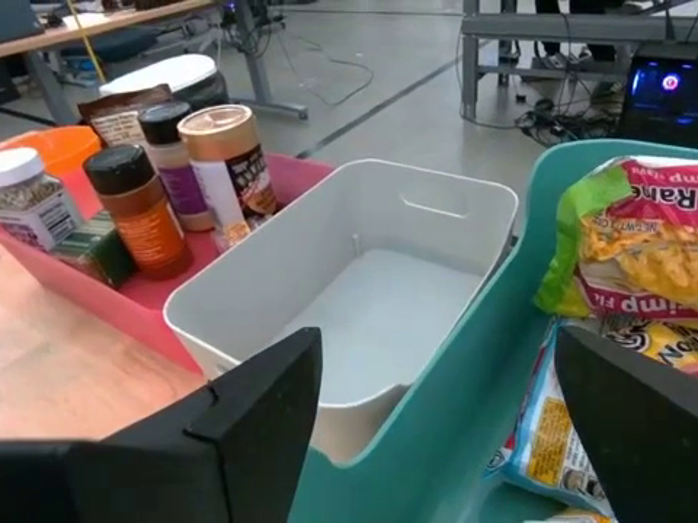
Query: Can you tell me which is farther away, the spot at <380, 308> or the spot at <368, 156>? Answer in a sentence.
Result: Looking at the spot at <380, 308> and the spot at <368, 156>, the one further back is the spot at <368, 156>.
Query: Camera-to-spot at <38, 433> range? Answer in a sentence.
Result: From the lens, the spot at <38, 433> is about 30.7 centimetres away.
Query: i need the depth for the spot at <393, 130>
Answer in a sentence.
Result: From where the picture was taken, the spot at <393, 130> is about 269.4 centimetres away.
Query: depth from camera for the spot at <221, 109>
Answer in a sentence.
Result: The estimated depth of the spot at <221, 109> from the camera is 39.8 centimetres.
Query: What distance is the spot at <372, 467> from the camera at? Answer in a sentence.
Result: The distance from the camera to the spot at <372, 467> is 18.1 centimetres.
